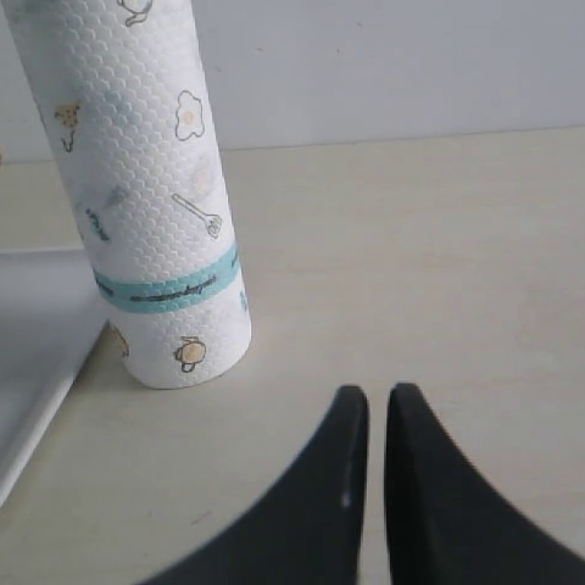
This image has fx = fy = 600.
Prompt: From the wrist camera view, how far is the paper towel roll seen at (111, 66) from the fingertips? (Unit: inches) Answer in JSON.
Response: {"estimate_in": 8.9}

